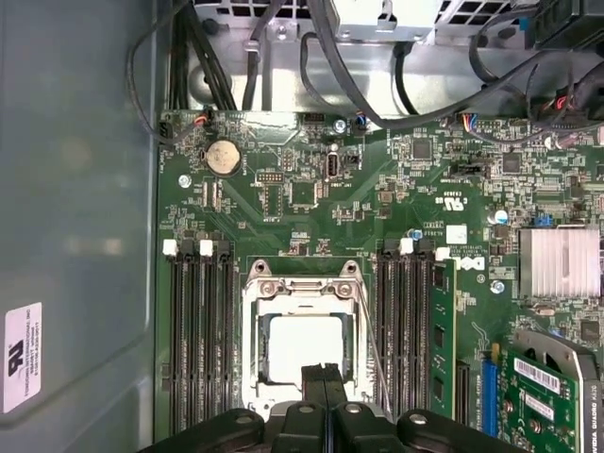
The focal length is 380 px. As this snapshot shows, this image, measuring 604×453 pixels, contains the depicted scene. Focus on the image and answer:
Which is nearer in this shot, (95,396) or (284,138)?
(95,396)

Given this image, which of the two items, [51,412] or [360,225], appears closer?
[51,412]

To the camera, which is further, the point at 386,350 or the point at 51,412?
the point at 386,350

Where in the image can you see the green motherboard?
(311, 209)

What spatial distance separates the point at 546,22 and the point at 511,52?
80mm

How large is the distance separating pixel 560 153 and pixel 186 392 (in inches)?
10.88

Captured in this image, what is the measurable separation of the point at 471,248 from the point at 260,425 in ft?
0.596

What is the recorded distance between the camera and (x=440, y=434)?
0.325 feet

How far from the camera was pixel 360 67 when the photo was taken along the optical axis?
0.812ft

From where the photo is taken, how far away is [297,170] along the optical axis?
0.756 feet

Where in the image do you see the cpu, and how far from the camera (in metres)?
[304,348], 0.219 metres

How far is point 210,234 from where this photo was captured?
22.7cm

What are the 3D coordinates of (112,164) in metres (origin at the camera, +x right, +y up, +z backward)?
(-0.088, 0.031, -0.176)

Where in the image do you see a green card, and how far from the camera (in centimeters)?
(552, 387), 17.6 centimeters

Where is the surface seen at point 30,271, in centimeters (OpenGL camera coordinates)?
(-8.7, -1.3, -11.9)

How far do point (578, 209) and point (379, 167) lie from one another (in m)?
0.132

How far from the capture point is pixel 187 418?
0.728 feet

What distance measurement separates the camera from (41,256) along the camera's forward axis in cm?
12.4

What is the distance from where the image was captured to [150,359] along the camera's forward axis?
22.0cm

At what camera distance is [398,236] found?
23.2cm
